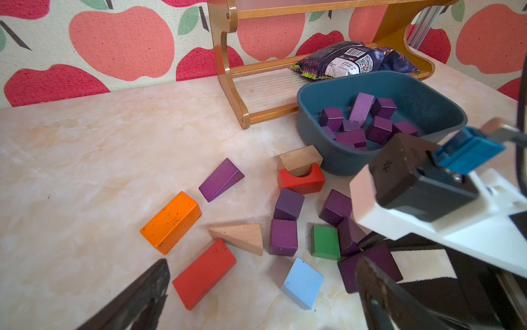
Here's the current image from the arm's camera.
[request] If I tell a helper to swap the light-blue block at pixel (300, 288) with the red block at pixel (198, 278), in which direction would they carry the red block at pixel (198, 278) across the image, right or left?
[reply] right
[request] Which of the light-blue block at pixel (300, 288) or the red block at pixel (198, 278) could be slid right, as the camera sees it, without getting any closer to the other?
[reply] the light-blue block
